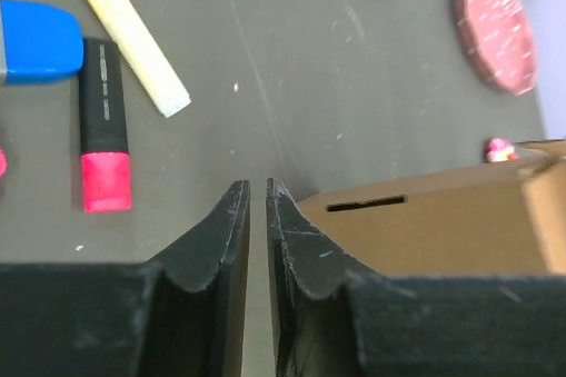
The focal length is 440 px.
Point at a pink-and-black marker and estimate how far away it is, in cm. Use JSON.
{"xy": [103, 128], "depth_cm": 25.2}
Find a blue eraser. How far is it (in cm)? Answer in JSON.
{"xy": [31, 41], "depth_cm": 23.3}
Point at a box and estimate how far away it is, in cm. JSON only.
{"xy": [526, 216], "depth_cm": 18.6}
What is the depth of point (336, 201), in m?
0.29
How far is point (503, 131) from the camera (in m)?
0.59
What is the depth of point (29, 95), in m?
0.25
